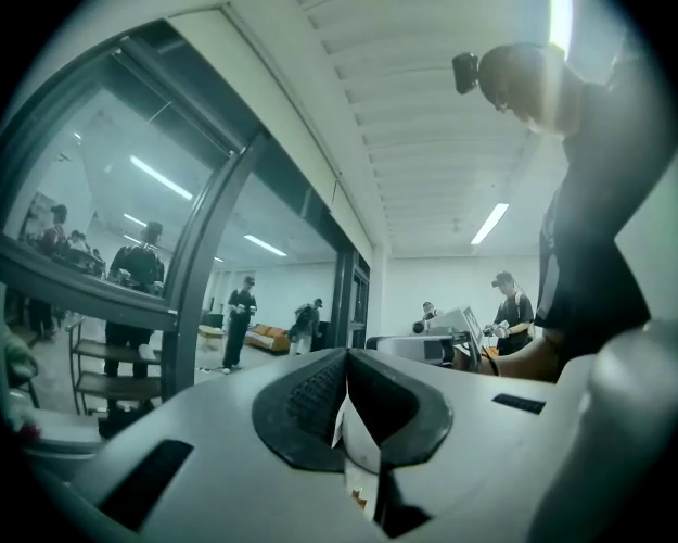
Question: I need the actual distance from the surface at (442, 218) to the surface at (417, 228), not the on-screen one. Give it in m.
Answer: 0.510 m

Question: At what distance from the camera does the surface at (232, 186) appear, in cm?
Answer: 60.9 cm

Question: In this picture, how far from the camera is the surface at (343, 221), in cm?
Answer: 174.9 cm

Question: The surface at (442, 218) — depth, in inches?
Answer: 96.8 in

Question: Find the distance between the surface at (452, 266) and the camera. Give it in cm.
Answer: 327.9 cm

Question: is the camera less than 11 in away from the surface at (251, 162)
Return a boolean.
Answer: false

